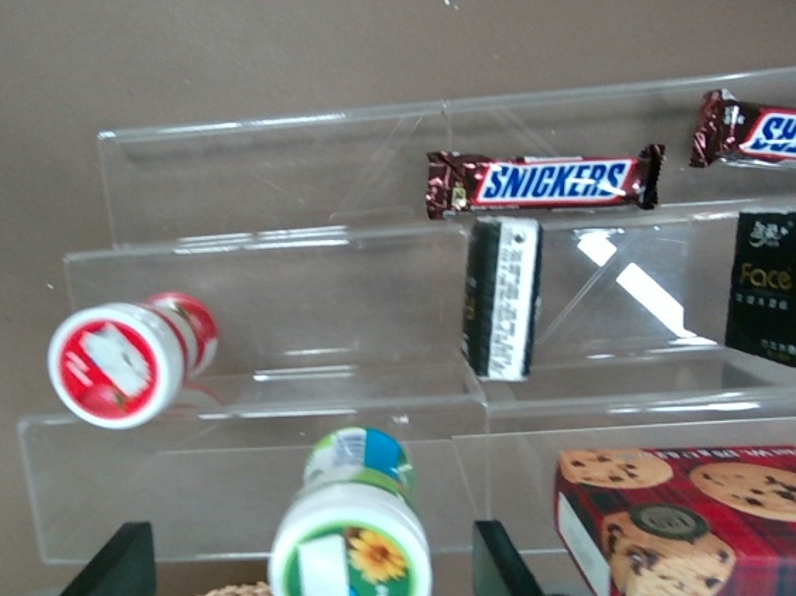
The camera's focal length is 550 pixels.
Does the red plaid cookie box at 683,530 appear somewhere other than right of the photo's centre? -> No.
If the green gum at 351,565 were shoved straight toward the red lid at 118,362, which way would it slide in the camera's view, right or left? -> Left.
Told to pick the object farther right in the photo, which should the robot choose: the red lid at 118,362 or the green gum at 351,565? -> The green gum.
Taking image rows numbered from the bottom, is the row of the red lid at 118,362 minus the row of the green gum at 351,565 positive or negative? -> Positive.
